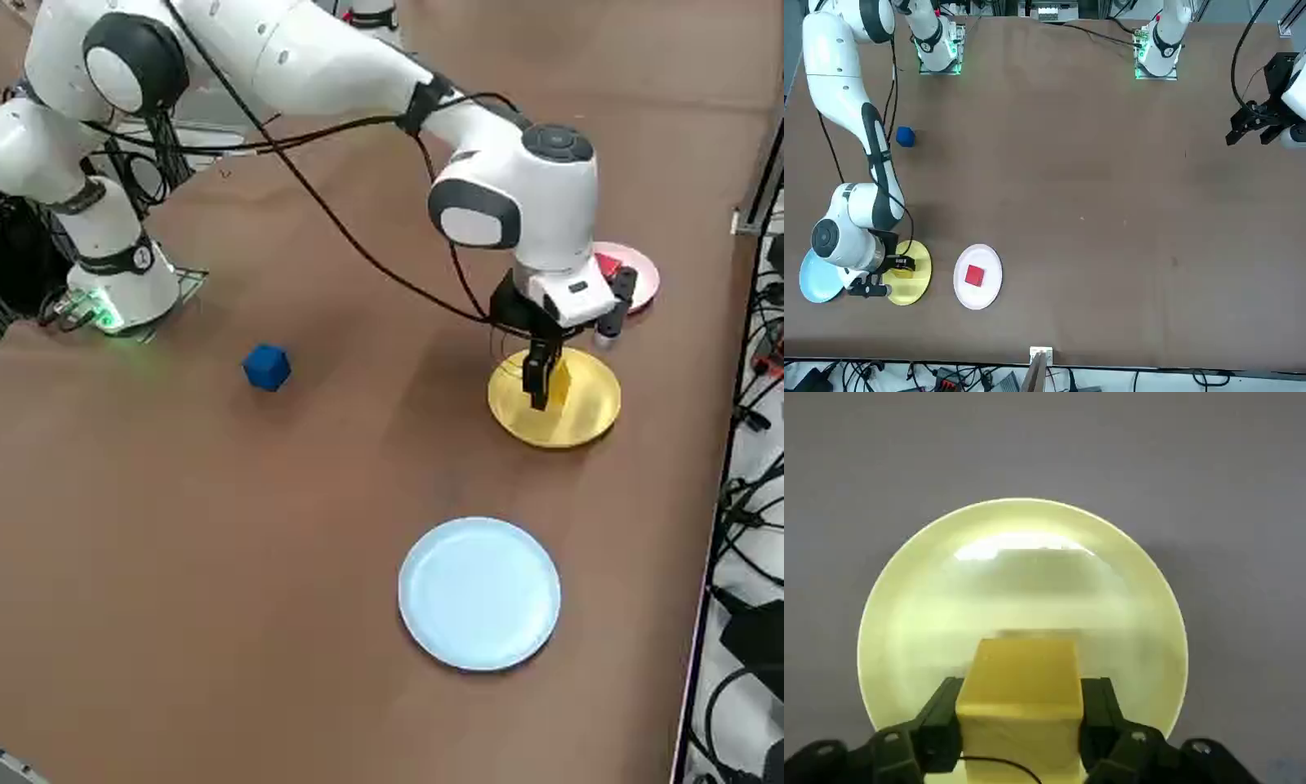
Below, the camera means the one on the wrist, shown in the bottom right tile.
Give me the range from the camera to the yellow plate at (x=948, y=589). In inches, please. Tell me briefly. Estimated at 7.4 inches.
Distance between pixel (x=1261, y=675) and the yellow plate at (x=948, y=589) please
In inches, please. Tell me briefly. Somewhere around 7.8 inches.
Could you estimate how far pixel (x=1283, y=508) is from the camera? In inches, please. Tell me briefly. 7.2 inches, roughly.
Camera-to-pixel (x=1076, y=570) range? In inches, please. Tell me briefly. Maybe 7.3 inches.
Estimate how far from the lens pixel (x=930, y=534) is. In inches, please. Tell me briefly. Approximately 6.9 inches.
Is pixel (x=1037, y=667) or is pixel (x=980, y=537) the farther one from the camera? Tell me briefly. Pixel (x=980, y=537), by depth.
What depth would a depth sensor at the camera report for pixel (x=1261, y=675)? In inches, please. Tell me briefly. Estimated at 7.6 inches.
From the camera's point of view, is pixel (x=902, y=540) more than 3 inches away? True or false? True.
